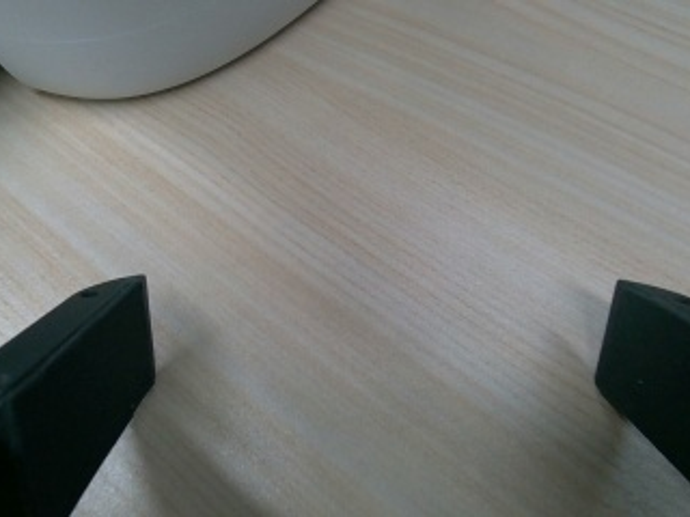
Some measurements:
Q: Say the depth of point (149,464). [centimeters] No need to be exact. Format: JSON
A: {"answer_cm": 9}
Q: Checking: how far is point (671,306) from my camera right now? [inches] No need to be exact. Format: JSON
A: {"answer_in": 3}
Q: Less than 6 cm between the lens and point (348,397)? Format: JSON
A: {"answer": false}
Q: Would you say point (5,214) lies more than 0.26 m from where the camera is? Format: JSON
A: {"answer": false}
